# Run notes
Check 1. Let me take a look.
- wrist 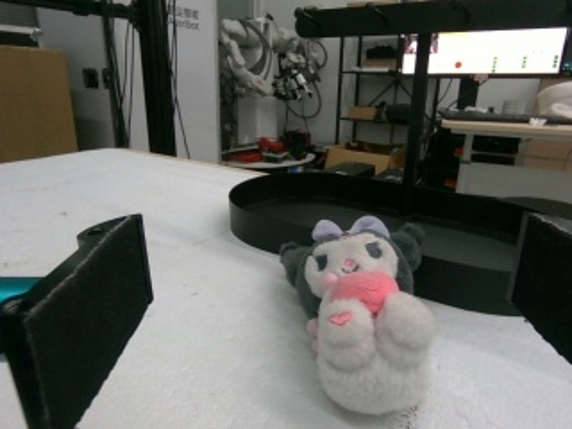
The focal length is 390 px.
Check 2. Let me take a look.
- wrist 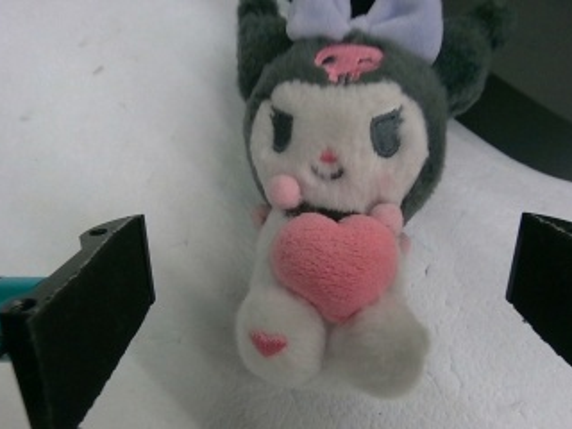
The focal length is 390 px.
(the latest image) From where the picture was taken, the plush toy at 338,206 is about 10.0 centimetres away.
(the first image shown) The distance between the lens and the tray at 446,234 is 35.5 centimetres.
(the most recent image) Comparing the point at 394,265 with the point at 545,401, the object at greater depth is the point at 545,401.
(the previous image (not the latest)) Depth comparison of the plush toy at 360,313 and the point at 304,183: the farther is the point at 304,183.
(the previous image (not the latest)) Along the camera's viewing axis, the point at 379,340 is 14.7 centimetres out.
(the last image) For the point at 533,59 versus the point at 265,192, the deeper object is the point at 533,59.
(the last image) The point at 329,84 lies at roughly 10.0 centimetres from the camera.
